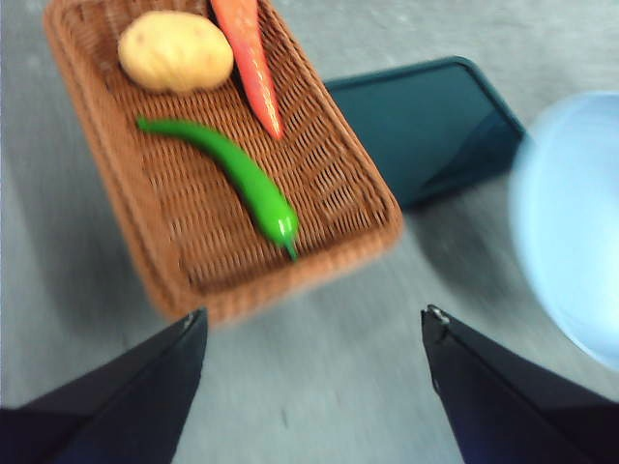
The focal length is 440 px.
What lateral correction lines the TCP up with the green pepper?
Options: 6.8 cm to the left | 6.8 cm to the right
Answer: 6.8 cm to the left
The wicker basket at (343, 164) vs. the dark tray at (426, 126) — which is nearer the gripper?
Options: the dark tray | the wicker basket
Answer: the wicker basket
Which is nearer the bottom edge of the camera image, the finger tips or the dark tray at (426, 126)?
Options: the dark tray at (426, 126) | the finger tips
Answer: the finger tips
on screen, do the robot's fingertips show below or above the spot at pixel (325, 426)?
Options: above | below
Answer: above
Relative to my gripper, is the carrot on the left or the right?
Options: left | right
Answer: left
